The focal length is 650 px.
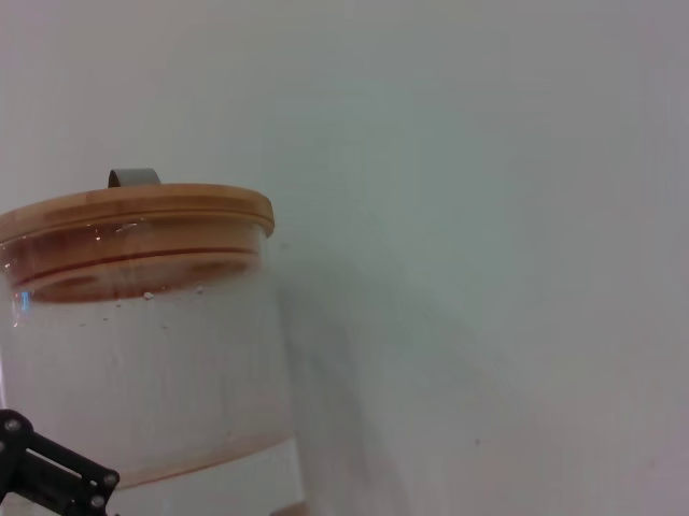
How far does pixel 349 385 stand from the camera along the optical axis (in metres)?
0.435

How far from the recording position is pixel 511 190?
41.4 centimetres

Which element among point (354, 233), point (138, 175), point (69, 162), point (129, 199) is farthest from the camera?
point (69, 162)

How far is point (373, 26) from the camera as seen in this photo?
46.4 centimetres

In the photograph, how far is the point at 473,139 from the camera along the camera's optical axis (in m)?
0.427

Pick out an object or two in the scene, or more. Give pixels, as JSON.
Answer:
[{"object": "glass jar", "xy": [141, 356]}]

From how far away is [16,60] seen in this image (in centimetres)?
57.5

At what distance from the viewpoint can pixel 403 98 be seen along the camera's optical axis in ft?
1.467

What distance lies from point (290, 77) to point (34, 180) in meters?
0.240

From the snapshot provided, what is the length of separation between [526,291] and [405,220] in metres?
0.091

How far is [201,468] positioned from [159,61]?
0.346m

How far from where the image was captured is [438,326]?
16.45 inches

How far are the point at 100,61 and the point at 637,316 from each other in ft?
1.480

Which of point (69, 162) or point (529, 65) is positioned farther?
point (69, 162)

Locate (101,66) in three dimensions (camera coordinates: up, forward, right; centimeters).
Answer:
(16.0, 54.1, -20.6)

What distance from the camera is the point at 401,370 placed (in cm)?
42.3

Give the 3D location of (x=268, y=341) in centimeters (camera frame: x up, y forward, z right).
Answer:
(-4.3, 34.4, -4.4)
